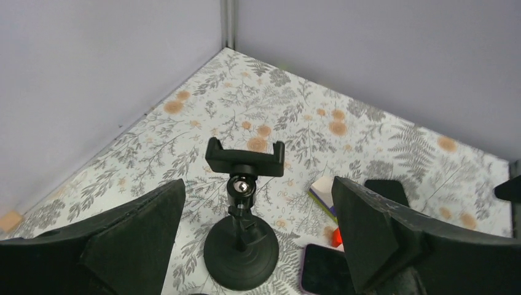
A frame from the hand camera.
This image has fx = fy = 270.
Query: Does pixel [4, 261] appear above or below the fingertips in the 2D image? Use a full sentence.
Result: Pixel [4, 261] appears below the fingertips in the 2D image.
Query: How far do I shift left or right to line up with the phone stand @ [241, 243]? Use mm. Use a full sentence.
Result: The TCP must translate sideways to align with the phone stand @ [241, 243], by 26 mm to the left.
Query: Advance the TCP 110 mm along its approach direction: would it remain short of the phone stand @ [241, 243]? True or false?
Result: false
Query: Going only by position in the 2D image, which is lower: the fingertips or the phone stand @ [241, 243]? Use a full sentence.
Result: The phone stand @ [241, 243] is lower in the 2D image.
